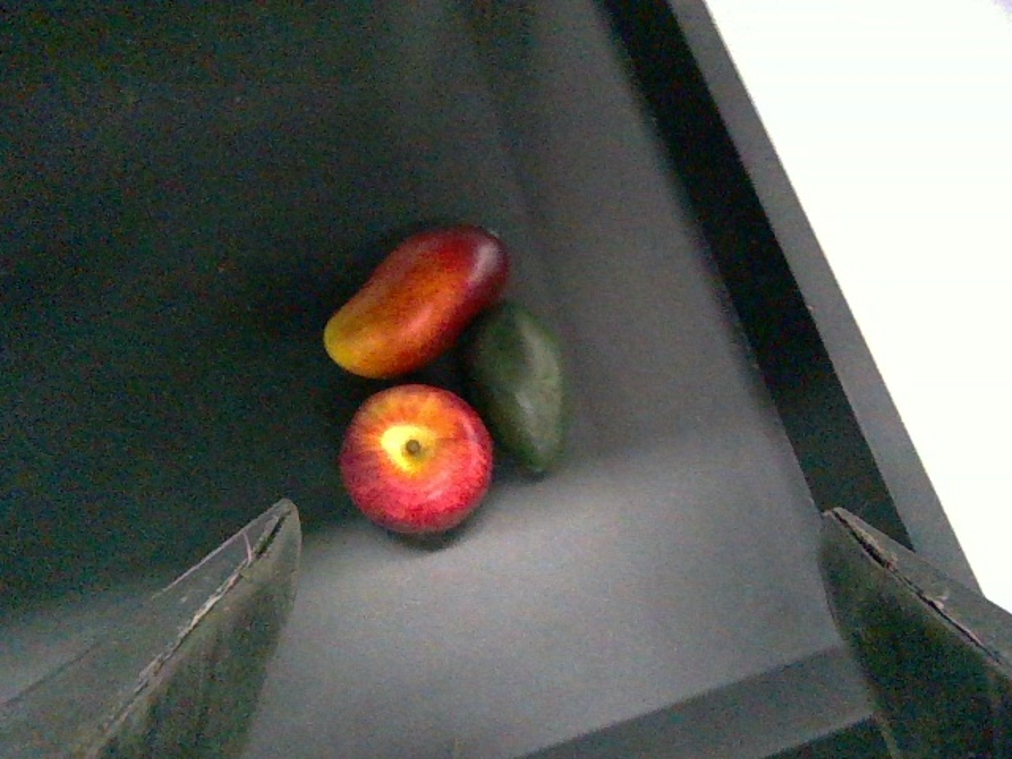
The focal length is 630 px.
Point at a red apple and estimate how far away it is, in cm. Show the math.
Pixel: (416, 451)
Endpoints: (340, 459), (492, 459)
Apparent size = 492 - 340 = 152 px
Physical size ≈ 7.1 cm
Depth = focal length × physical size / apparent size = 630 × 7.1 / 152 = 29.4 cm
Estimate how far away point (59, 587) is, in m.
0.30
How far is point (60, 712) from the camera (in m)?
0.06
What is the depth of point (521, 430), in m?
0.32
